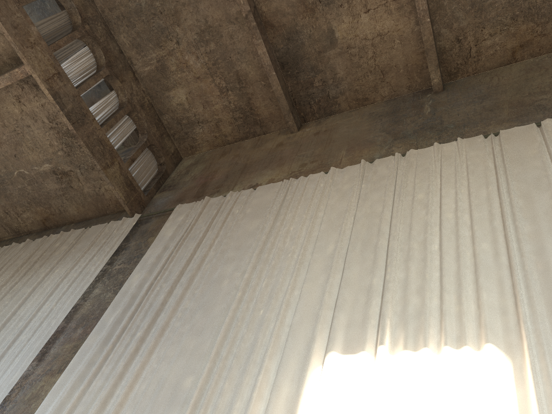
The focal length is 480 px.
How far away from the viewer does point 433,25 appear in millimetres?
9690

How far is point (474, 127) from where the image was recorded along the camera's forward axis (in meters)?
8.28

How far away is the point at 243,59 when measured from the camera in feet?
36.2

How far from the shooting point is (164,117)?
40.6 ft

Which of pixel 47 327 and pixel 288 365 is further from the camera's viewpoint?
pixel 47 327

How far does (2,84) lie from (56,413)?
6.62 meters

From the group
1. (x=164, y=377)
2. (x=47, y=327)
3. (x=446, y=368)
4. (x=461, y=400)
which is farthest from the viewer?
(x=47, y=327)

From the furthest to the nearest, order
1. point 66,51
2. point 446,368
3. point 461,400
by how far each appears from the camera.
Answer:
point 66,51
point 446,368
point 461,400

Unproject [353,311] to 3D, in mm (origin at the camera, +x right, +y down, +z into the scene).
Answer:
(912, 1223, 5495)

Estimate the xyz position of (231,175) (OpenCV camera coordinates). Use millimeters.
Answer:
(-996, -686, 10729)

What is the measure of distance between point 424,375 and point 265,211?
456cm

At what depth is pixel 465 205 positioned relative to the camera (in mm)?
6360

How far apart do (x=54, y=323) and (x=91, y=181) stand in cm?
413

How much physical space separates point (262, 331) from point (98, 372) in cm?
254

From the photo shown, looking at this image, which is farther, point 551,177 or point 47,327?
point 47,327

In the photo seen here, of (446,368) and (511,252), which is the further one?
(511,252)

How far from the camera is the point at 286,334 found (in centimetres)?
569

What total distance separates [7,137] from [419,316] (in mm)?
10102

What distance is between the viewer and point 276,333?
5.63 m

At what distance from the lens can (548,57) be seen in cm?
934

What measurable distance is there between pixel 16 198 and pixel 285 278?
8853 millimetres

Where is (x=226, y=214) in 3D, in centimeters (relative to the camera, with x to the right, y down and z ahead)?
(-90, 15, 876)

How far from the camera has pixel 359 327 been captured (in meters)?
5.24
